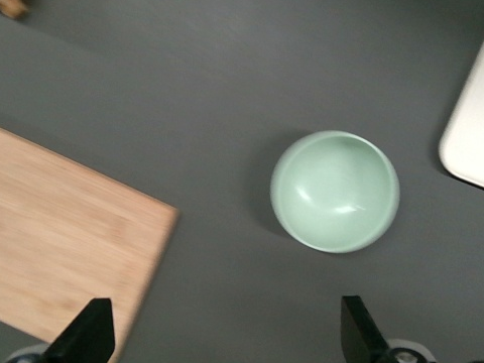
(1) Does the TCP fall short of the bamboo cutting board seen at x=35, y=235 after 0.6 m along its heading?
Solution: no
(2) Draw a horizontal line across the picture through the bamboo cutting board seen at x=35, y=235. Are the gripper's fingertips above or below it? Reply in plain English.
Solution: In the picture, the gripper's fingertips are below the bamboo cutting board seen at x=35, y=235.
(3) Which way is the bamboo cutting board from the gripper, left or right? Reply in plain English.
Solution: Compared with the jaws, the bamboo cutting board is off to the left.
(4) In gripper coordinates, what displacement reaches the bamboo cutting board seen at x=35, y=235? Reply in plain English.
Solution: The fingertips will meet the bamboo cutting board seen at x=35, y=235 after a gripper-frame move of 0.273 m left, 0.047 m down and 0.338 m forward.
